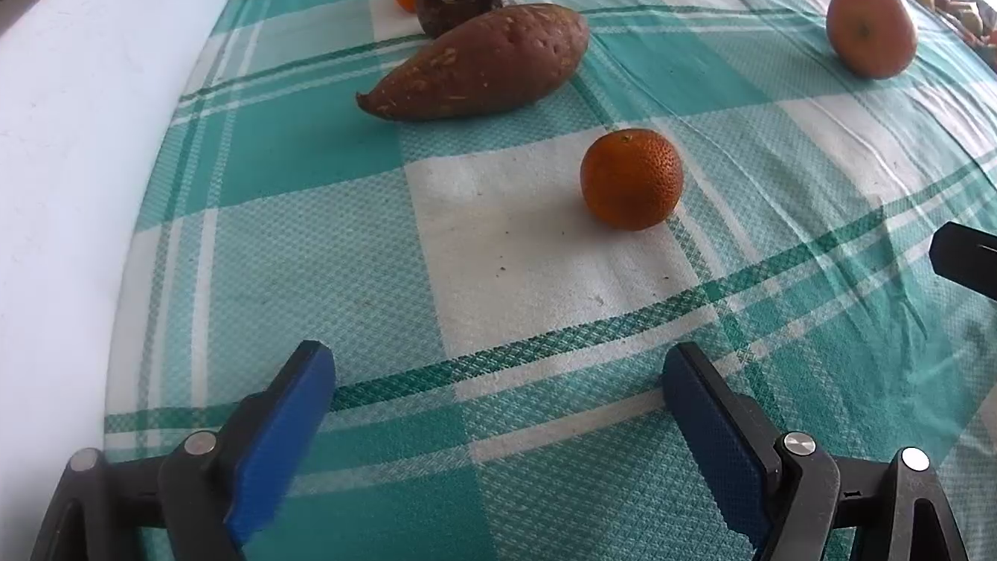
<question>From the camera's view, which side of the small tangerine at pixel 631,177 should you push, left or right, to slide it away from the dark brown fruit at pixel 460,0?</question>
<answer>Left.</answer>
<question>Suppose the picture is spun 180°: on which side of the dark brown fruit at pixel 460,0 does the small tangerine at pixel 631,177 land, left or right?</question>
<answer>Left.</answer>
